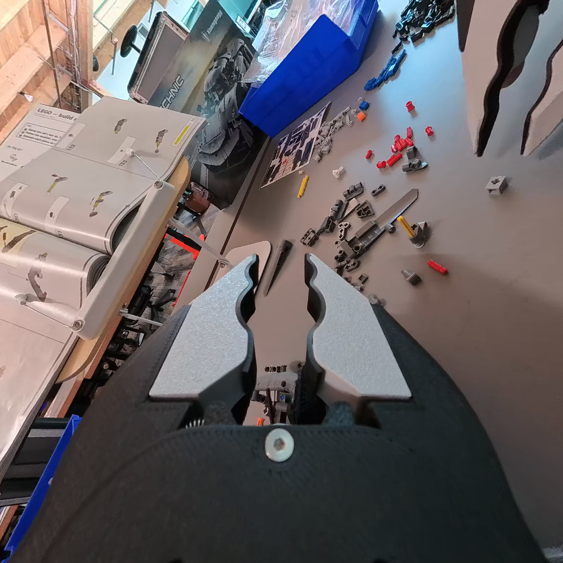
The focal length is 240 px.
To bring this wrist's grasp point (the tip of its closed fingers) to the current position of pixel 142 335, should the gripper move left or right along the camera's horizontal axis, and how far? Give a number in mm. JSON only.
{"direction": "left", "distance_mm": 2224}

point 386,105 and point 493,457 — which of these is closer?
point 493,457

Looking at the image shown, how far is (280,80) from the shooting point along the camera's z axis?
1.574ft

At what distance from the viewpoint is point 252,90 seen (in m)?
0.592

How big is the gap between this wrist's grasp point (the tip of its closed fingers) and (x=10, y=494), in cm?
83.0

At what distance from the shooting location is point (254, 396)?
0.223 meters

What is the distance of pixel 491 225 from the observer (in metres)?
0.169

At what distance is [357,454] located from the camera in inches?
1.88

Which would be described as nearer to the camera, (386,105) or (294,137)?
(386,105)

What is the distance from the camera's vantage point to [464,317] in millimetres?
157

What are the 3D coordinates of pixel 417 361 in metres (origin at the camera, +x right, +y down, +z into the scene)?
(0.041, 0.024, 0.071)

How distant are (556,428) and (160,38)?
1129mm

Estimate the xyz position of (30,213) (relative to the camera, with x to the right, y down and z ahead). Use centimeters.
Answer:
(-31.1, -8.4, 29.3)

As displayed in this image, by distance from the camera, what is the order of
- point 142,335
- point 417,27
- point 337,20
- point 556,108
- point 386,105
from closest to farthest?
point 556,108 < point 386,105 < point 417,27 < point 337,20 < point 142,335

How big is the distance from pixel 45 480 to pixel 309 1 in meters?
1.041

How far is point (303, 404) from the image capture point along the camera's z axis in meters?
0.196

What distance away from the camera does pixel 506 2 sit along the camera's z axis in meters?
0.127

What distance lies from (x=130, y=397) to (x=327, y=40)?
0.561 meters

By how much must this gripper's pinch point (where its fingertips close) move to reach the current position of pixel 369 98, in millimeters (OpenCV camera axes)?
(133, -263, 208)

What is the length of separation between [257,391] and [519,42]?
0.317 metres

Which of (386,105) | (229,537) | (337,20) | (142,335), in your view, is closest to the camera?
(229,537)

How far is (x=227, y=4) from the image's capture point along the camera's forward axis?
14.207 ft

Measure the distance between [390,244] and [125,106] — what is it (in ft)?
1.489

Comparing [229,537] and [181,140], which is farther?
[181,140]

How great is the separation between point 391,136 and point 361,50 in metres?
0.278

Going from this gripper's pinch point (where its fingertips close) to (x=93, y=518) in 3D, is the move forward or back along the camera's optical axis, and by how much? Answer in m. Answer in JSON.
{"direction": "back", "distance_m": 0.112}

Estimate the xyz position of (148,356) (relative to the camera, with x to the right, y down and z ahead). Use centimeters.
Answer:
(-4.1, 2.3, 7.3)
